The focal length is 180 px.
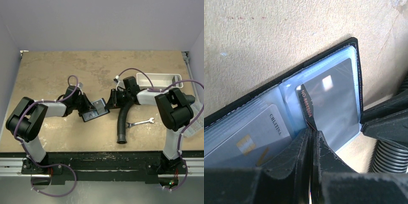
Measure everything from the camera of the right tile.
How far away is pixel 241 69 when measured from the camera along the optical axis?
0.351 feet

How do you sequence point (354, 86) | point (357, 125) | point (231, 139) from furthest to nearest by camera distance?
point (357, 125) → point (354, 86) → point (231, 139)

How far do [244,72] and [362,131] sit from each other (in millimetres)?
119

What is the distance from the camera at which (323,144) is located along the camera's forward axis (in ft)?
0.34

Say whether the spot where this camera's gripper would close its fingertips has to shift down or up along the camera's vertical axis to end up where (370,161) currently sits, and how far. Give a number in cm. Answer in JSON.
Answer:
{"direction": "down", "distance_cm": 6.3}

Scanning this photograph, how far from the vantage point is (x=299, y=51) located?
5.03 inches

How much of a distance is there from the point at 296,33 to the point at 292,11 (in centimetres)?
1.3

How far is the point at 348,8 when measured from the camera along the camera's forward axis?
5.69 inches

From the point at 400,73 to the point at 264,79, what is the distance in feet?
0.65

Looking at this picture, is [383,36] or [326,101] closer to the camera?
[326,101]

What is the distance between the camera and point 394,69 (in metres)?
0.23

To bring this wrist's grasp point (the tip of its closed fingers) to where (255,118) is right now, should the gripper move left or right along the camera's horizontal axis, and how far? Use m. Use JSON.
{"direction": "left", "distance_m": 0.034}

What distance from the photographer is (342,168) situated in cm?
7.5

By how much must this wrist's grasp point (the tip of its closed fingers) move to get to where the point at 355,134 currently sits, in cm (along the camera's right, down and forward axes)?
(4.7, 0.9, 4.2)

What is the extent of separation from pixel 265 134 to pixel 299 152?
0.03 m

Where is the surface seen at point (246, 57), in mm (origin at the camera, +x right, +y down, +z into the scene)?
(-33, -25, 107)

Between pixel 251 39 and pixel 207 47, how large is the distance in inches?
0.91

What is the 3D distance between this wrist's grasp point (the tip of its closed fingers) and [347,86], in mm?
51

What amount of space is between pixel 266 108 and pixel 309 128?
41 millimetres

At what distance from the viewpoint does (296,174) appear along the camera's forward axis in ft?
0.21

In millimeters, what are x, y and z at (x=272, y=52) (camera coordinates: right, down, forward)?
(-20, -31, 116)

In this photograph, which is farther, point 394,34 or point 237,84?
point 394,34

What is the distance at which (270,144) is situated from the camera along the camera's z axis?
0.394ft

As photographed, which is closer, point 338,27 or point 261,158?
point 261,158

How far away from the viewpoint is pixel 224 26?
0.10 metres

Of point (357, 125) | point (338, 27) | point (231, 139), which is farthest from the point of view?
point (357, 125)

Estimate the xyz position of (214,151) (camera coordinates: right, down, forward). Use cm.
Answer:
(-4.7, 2.6, 9.9)
